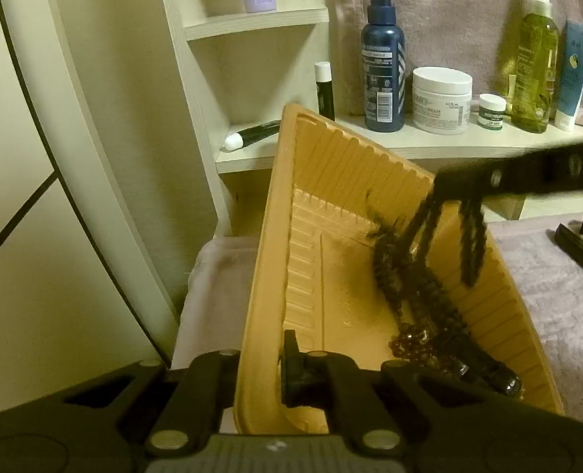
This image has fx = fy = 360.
Please compute the straight-line distance between the pinkish towel near (576, 329) and the pale shelf near (407, 145). (Unit: mm)
235 millimetres

Please compute the straight-line distance between the blue spray bottle near (383, 71) and the orange ribbed tray near (270, 242). (Unit: mm)
234 millimetres

Please compute the straight-line distance between the white jar near (441, 99) and the yellow-green bottle near (533, 62). (Unit: mm)
125 millimetres

Please compute the straight-line distance between the spot at (131, 376) and the spot at (289, 7). (Unit: mm)
355 millimetres

Please compute the straight-line distance between the spot at (529, 326) and the spot at (201, 384). (Unit: mm)
229 millimetres

Please compute the straight-line distance between the spot at (206, 436) and the spot at (47, 41). (Unit: mm)
409 millimetres

